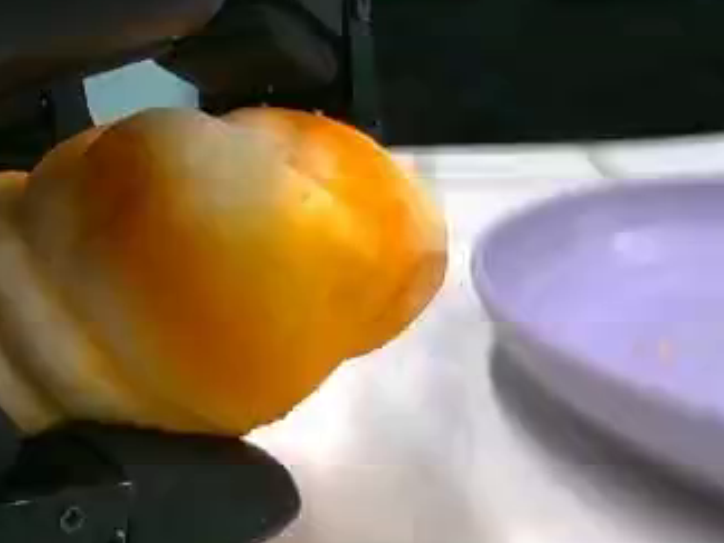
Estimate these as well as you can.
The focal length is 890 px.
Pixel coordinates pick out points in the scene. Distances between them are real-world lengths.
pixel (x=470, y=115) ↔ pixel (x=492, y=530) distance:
0.64 m.
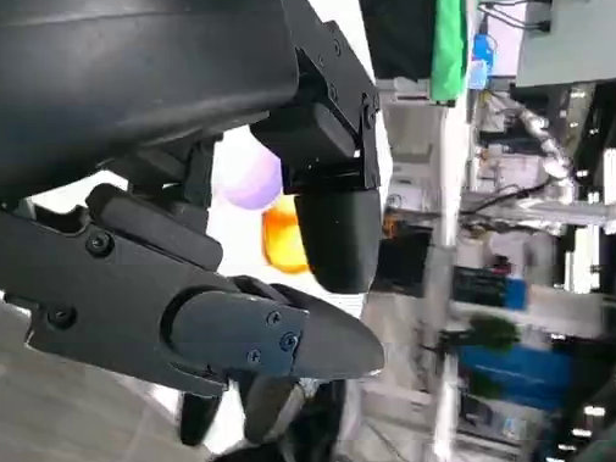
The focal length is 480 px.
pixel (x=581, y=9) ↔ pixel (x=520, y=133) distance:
1.36 m.
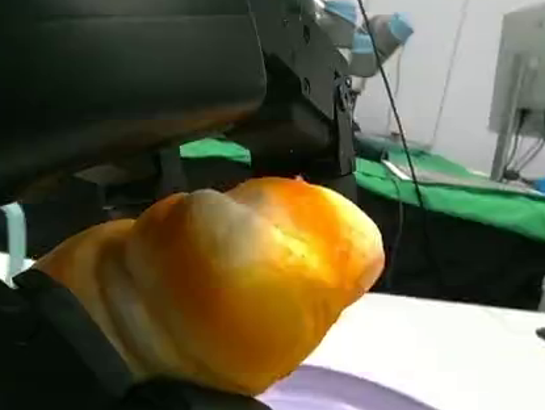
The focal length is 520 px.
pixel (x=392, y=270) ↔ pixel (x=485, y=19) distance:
1.60 m.
